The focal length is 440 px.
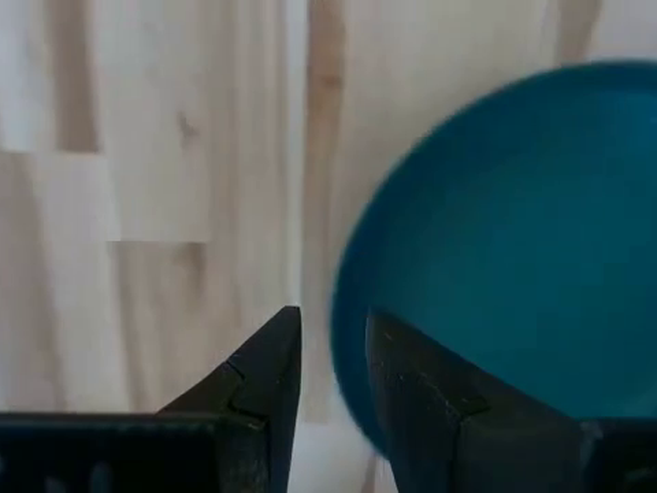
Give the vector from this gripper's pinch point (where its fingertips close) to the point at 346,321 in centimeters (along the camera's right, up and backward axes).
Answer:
(0.5, -1.4, -9.4)

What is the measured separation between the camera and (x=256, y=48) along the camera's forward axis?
179 millimetres

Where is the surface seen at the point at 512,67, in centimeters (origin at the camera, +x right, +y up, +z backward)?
(7.5, 7.4, -18.7)

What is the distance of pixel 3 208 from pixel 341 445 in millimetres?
204

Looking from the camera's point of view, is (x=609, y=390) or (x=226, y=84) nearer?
(x=226, y=84)

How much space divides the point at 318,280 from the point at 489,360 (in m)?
0.092

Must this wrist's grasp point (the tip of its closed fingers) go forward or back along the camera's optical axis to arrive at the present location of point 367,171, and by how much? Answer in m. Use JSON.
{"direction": "forward", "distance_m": 0.086}

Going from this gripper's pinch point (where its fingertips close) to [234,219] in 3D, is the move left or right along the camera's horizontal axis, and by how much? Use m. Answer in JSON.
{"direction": "left", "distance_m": 0.045}

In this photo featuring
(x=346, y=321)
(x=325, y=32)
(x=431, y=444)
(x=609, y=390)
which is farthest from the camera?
(x=609, y=390)

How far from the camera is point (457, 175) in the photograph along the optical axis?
0.638 ft

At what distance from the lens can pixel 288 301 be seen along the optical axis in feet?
0.695

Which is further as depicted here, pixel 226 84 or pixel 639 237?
pixel 639 237

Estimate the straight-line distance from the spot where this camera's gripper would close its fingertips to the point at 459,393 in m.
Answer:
0.047

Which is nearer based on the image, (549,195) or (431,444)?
(431,444)

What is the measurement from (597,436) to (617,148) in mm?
193

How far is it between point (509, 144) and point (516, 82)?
24 mm

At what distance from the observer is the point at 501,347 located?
0.717 ft

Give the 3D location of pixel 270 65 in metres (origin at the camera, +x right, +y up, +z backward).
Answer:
(-0.024, 0.075, -0.181)

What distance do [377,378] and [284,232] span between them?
11.9 cm

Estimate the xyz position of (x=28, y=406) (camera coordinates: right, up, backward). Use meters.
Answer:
(-0.158, -0.084, -0.221)

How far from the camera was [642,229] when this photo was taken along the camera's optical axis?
20.6 centimetres

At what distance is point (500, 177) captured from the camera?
19.5 cm

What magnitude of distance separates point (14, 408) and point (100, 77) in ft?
0.580

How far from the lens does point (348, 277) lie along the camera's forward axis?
200 mm

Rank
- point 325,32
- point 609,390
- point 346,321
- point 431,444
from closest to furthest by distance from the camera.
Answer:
point 431,444
point 325,32
point 346,321
point 609,390

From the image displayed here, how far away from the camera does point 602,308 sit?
217 mm

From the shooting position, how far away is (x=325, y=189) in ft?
0.647
